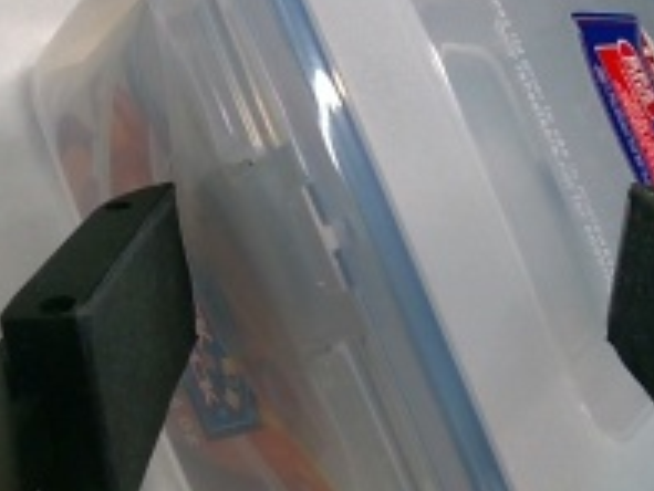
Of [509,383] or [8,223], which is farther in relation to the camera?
[8,223]

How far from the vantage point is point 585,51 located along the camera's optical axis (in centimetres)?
13.1

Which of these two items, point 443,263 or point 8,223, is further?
point 8,223

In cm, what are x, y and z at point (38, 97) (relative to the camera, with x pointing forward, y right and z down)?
(13.0, -5.1, -2.6)

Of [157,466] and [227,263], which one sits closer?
[227,263]

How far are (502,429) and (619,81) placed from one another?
0.084m

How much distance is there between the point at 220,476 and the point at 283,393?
0.105 feet

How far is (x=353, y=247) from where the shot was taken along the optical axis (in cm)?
8.0

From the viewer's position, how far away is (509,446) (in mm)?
87

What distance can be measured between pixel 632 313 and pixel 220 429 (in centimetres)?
5.9

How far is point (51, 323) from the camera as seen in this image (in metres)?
0.066

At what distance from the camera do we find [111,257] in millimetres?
76

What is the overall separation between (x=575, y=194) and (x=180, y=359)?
0.062 m

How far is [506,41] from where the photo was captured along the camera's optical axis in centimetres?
10.8

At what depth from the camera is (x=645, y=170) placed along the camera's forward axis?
133mm

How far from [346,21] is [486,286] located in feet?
0.122

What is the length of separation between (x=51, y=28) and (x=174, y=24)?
2.74 inches

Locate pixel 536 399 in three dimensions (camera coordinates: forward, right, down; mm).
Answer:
(93, 28, 20)

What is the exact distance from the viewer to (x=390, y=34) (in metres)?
0.088

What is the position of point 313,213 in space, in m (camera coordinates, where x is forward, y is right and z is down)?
(0.076, -0.001, -0.003)

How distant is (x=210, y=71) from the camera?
80 mm
